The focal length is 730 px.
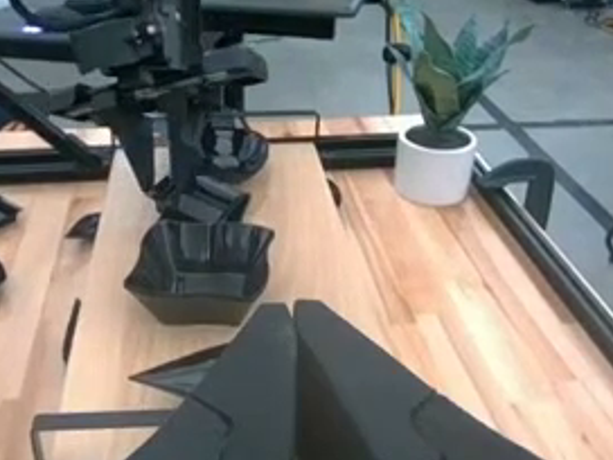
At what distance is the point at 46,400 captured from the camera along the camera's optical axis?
1.994ft

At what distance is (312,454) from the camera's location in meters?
0.09

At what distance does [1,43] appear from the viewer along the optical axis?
4.300 ft

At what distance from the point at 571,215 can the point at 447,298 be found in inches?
80.49

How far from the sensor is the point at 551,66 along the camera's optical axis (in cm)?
404.1

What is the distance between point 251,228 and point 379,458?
0.44 meters

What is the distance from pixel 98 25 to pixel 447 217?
532 millimetres

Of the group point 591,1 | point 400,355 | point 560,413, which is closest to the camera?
point 560,413

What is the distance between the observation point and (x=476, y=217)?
911 millimetres

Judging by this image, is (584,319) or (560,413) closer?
(560,413)

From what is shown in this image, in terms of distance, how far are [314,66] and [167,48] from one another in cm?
319.5

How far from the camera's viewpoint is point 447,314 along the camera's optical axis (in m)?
0.74

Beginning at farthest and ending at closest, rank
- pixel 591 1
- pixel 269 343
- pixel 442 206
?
pixel 591 1 > pixel 442 206 > pixel 269 343

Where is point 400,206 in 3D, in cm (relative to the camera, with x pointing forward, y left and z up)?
(93.2, -11.3, 3.0)

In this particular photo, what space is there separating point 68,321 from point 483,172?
0.55 metres

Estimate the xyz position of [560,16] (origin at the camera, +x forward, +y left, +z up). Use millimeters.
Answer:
(4873, -1619, 1379)

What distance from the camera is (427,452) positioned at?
0.07m

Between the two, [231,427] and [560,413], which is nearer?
[231,427]

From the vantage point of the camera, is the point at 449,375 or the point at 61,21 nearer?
the point at 449,375

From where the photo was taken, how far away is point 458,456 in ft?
0.21

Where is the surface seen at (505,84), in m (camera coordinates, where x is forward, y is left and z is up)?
(3.791, -0.991, 0.735)

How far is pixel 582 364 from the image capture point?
2.266 feet

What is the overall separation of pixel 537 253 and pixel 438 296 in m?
0.14
